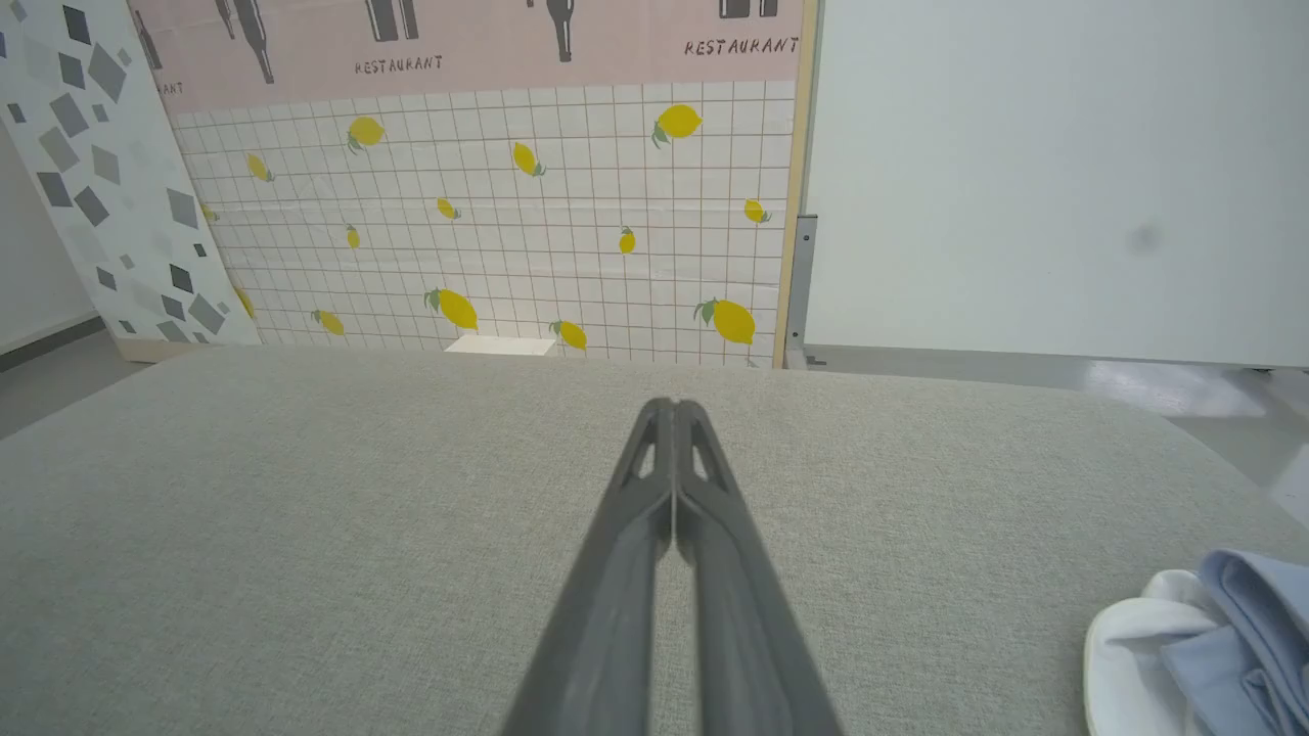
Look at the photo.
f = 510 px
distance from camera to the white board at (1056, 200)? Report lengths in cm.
about 95.0 cm
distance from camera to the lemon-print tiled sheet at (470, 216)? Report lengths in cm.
about 99.1 cm
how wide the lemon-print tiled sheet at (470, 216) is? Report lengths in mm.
about 475 mm
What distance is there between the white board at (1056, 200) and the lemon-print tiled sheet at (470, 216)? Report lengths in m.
about 1.127 m
